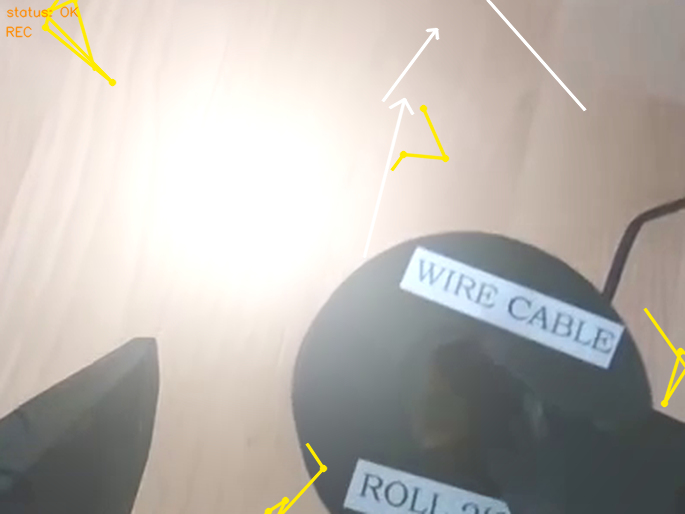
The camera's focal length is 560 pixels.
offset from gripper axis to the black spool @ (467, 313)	right 2.8 centimetres, up 1.1 centimetres
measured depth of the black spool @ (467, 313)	10.5 centimetres
